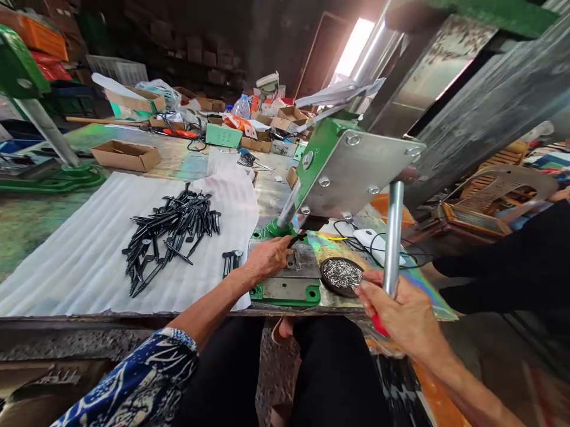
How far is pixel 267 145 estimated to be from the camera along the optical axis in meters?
0.980

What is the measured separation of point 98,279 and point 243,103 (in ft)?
3.980

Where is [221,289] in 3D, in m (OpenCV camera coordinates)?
(-0.087, 0.137, 0.247)

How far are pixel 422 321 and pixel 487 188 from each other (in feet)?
5.634

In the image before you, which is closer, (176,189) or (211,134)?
(176,189)

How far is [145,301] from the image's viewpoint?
11.59 inches

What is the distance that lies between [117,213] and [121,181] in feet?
0.493

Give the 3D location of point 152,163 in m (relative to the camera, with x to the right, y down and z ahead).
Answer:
(-0.460, -0.229, 0.607)

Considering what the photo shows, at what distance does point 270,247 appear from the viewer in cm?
31.1

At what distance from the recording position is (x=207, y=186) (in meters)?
0.577

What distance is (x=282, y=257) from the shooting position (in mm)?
311

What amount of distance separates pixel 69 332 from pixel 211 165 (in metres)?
0.934

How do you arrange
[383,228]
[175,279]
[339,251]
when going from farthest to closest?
[383,228] → [339,251] → [175,279]

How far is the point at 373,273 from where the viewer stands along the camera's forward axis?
10.83 inches

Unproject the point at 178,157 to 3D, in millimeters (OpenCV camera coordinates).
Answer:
(-434, -304, 723)

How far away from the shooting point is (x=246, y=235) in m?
0.464

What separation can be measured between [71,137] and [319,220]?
104.2 centimetres

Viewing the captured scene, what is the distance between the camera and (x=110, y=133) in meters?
0.745

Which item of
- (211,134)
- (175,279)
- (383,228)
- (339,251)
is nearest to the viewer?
(175,279)

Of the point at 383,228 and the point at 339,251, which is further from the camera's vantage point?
the point at 383,228

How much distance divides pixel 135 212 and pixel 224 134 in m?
0.658

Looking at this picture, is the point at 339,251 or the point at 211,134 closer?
the point at 339,251

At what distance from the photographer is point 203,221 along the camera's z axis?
0.470 meters
